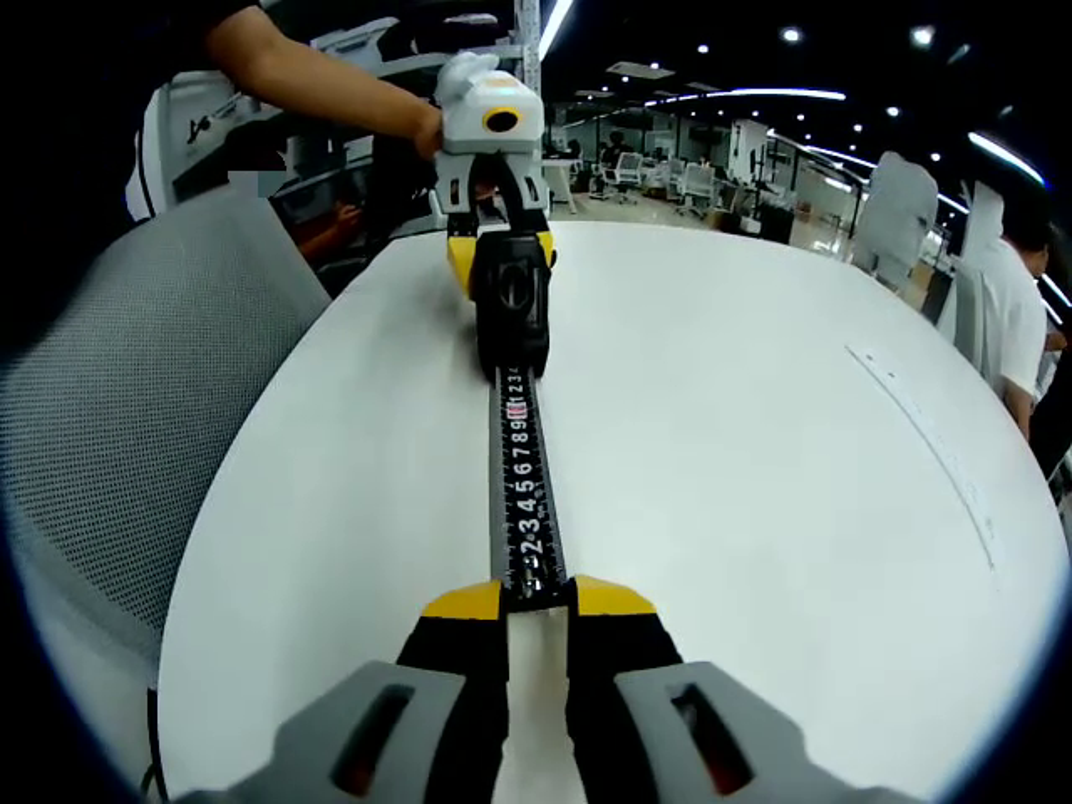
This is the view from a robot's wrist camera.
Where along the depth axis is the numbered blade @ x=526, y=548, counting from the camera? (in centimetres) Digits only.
13
